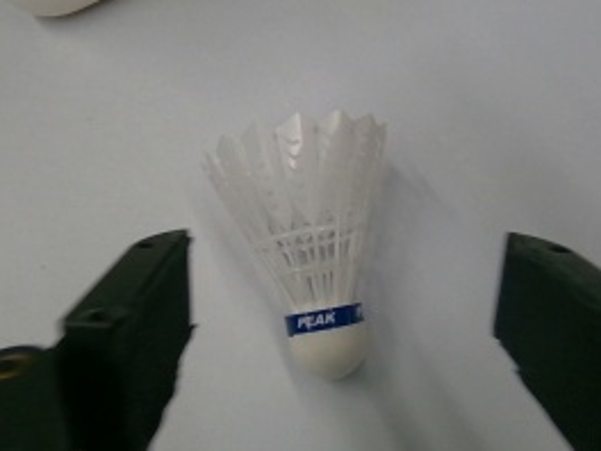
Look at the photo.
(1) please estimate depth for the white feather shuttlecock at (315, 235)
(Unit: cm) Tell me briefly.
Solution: About 16.5 cm from the camera.
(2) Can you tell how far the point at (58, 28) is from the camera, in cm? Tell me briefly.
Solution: The point at (58, 28) sits about 25.8 cm away.
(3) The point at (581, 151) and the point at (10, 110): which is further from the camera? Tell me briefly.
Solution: Farther: the point at (10, 110)
